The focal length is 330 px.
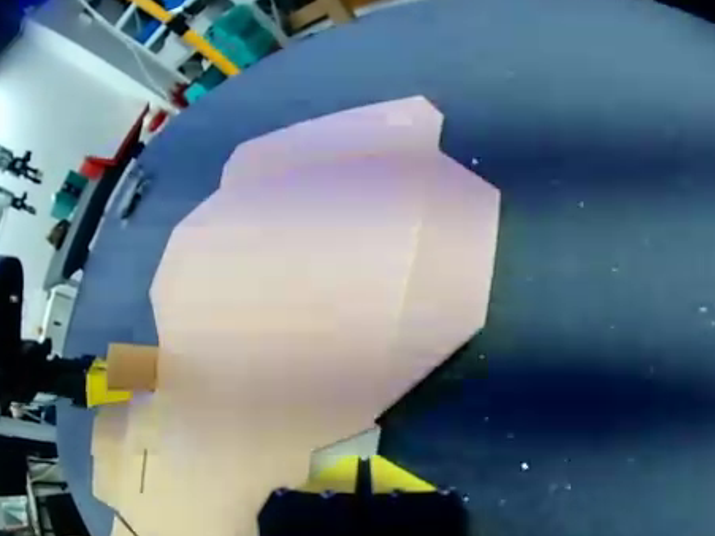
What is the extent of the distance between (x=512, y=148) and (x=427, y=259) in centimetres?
7.6

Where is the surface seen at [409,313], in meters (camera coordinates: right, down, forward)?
(0.022, 0.018, 0.135)

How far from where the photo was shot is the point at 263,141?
10.18 inches

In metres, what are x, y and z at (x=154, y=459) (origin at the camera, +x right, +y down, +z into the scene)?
(-0.157, 0.136, 0.186)

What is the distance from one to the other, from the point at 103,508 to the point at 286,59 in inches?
22.55

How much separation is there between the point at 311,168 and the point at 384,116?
5.8 centimetres

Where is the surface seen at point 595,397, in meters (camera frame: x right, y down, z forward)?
(0.085, 0.041, 0.089)

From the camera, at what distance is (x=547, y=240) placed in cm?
12.2

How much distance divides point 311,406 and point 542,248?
12.3 cm

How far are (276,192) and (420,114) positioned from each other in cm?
10.6

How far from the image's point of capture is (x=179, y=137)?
44.3 centimetres

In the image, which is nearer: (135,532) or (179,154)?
(135,532)

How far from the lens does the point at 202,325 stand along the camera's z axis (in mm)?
204

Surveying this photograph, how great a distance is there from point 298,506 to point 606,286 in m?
0.128

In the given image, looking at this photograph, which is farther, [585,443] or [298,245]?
[298,245]

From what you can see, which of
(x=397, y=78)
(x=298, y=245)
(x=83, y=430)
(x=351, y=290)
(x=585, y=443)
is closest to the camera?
(x=585, y=443)

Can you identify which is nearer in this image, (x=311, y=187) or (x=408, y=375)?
(x=408, y=375)

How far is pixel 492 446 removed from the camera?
100 mm

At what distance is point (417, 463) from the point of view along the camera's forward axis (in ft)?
0.358

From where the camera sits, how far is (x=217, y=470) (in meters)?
0.153

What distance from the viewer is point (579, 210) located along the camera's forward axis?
0.392 ft

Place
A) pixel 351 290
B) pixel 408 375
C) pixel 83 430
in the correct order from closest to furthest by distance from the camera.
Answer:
pixel 408 375 < pixel 351 290 < pixel 83 430

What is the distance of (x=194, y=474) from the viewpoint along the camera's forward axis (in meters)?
0.160
